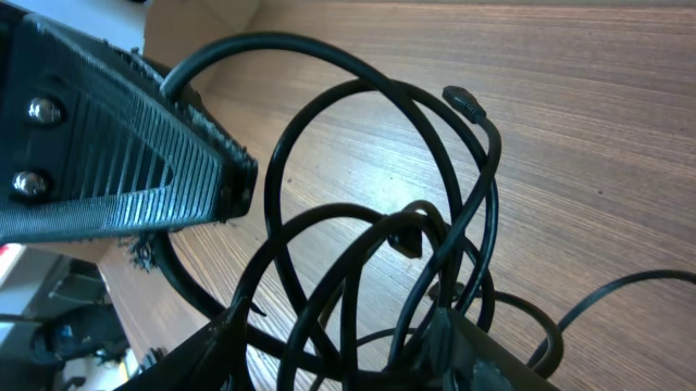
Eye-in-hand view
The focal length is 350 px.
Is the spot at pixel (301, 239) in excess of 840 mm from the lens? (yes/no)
No
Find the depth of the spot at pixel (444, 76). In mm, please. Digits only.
495
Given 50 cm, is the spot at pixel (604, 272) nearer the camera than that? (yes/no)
Yes
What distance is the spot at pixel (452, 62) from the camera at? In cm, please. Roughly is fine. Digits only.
50
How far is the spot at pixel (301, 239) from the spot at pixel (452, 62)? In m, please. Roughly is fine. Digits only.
0.34
